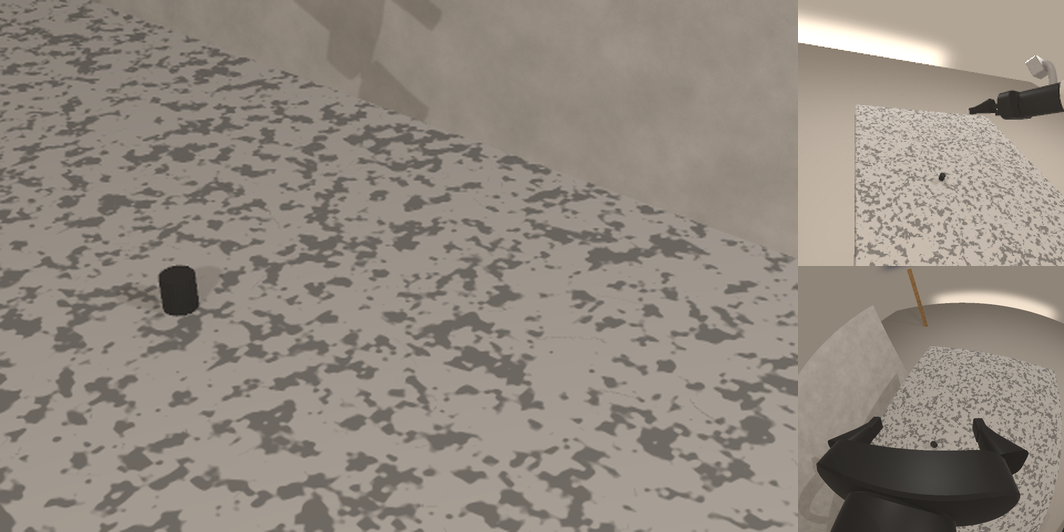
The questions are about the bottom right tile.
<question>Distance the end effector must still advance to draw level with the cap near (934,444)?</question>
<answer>0.138m</answer>
